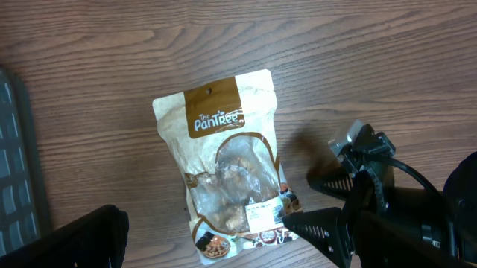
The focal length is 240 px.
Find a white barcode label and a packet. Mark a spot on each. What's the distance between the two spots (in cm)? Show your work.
White barcode label: pixel (264, 212), depth ≈ 30.1 cm
Packet: pixel (216, 129), depth ≈ 29.1 cm
Offset across the image ≈ 11.9 cm
Depth offset = 30.1 − 29.1 = 1.0 cm
Total distance = √(offset across the image² + depth offset²) = √(11.9² + 1.0²) = 11.9 cm
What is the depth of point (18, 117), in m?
0.259
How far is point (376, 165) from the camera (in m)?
0.224
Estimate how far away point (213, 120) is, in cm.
29.1
